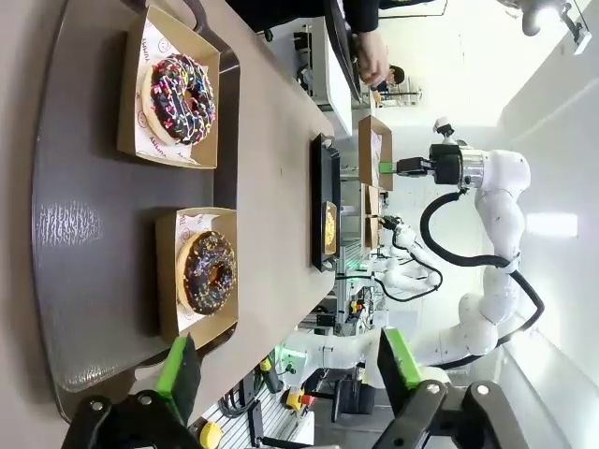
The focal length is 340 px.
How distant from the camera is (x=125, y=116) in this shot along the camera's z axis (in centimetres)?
25.1

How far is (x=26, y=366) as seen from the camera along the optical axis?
0.16m

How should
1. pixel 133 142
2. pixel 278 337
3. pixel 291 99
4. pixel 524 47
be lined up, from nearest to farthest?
pixel 133 142, pixel 278 337, pixel 291 99, pixel 524 47

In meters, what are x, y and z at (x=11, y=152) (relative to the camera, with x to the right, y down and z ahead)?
(-0.186, -0.050, 0.158)

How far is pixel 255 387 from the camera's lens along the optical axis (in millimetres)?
896

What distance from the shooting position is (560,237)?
94.13 inches

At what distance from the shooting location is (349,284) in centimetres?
268.1

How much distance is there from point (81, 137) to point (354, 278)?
267.3cm

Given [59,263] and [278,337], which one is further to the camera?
[278,337]

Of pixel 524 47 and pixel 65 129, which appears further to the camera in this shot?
pixel 524 47

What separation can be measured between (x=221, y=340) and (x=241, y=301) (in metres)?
0.12

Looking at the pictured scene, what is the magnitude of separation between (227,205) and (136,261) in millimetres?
164

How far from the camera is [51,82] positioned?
187 mm

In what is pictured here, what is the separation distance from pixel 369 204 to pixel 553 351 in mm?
2155

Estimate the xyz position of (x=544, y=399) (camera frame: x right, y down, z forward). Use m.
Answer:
(2.197, 1.535, 2.182)

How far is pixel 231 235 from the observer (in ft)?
1.36

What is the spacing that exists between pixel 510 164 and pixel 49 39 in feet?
2.54

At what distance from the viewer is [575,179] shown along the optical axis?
2.14m

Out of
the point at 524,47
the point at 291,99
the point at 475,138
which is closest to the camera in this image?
the point at 291,99

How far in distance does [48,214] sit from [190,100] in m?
0.18

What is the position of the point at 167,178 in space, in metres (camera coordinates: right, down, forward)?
(-0.138, -0.053, 0.333)

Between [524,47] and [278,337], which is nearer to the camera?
[278,337]

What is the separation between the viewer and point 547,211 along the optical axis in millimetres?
2652
